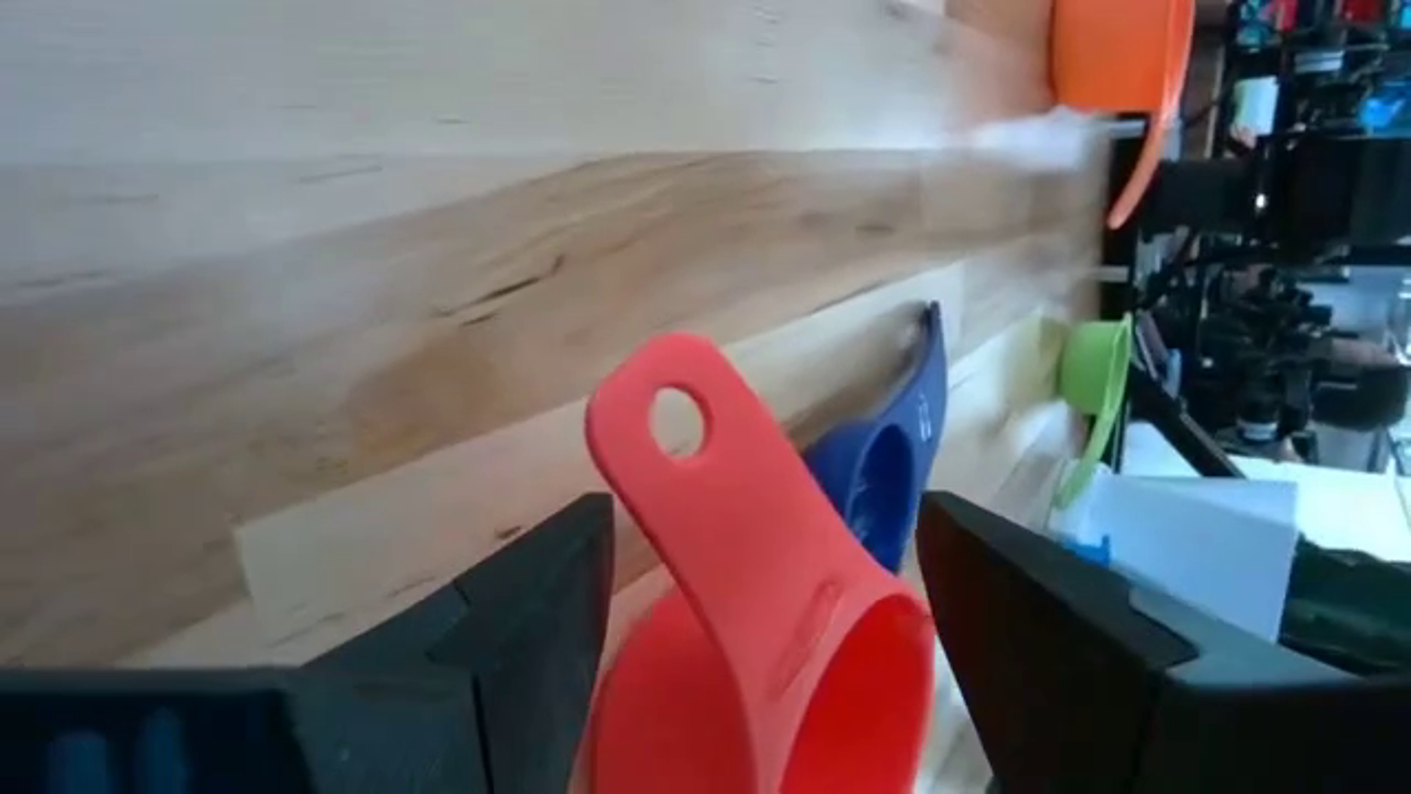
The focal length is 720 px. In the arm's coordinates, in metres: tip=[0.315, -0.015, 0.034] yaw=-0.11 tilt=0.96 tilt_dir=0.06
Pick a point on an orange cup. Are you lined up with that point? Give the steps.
Orange cup: pixel (1118, 56)
Where the gripper would land if lowered straight down: (757, 522)
Error right in the image ≈ 0.347 m
Error up in the image ≈ 0.139 m
Image right, in the arm's axes = (cos(yaw), sin(yaw)) = (cos(-0.11), sin(-0.11)) = (0.994, -0.110)
Image up, in the arm's axes = (-sin(yaw), cos(yaw)) = (0.110, 0.994)
Move = error right × image right + error up × image up = 0.347 × (0.994, -0.110) + 0.139 × (0.110, 0.994) = (0.360, 0.100) m
Goal = tip + move = (0.315, -0.015) + (0.360, 0.100) = (0.675, 0.085) m
Length of the move = √(0.360² + 0.100²) = 0.374 m
Lined up (within 0.02 m)? 0.374 ≥ 0.02, so no
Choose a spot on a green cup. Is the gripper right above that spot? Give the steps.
Green cup: pixel (1094, 362)
Where the gripper would land if lowered straight down: (757, 522)
Error right in the image ≈ 0.424 m
Error up in the image ≈ -0.029 m, after correcting for the viewing angle (in raw pixels, the point is above the landing spot)
Image right, in the arm's axes = (cos(yaw), sin(yaw)) = (cos(-0.11), sin(-0.11)) = (0.994, -0.110)
Image up, in the arm's axes = (-sin(yaw), cos(yaw)) = (0.110, 0.994)
Move = error right × image right + error up × image up = 0.424 × (0.994, -0.110) + (-0.029) × (0.110, 0.994) = (0.418, -0.075) m
Goal = tip + move = (0.315, -0.015) + (0.418, -0.075) = (0.733, -0.090) m
Length of the move = √(0.418² + (-0.075)²) = 0.425 m
Lined up (within 0.02 m)? 0.425 ≥ 0.02, so no
